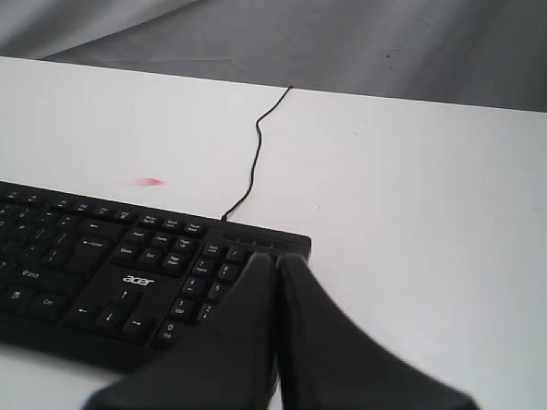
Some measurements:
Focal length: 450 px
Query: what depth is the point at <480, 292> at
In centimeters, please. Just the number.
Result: 36.3
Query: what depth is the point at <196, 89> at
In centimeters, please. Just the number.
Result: 65.9
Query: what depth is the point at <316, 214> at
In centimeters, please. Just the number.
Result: 43.1
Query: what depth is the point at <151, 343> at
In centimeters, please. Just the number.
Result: 28.0
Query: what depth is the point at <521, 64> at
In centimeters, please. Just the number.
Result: 111.6
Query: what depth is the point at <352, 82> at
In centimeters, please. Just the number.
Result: 120.1
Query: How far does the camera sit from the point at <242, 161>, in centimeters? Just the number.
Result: 50.2
